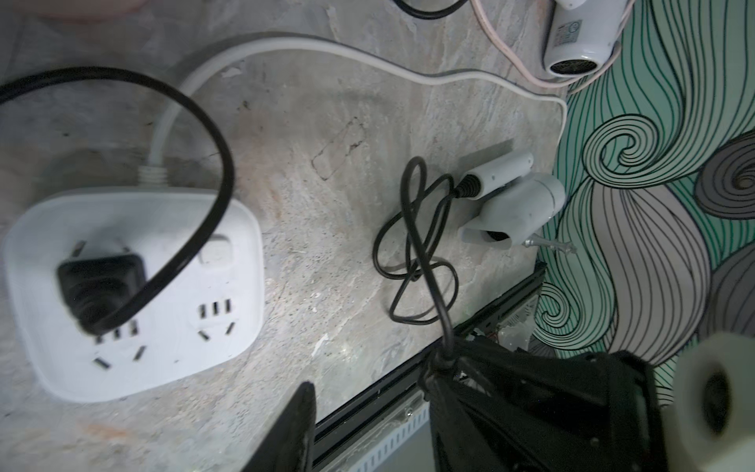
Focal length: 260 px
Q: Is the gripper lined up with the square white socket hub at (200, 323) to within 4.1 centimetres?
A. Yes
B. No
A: B
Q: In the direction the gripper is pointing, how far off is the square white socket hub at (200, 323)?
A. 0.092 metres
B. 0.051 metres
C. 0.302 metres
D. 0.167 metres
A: B
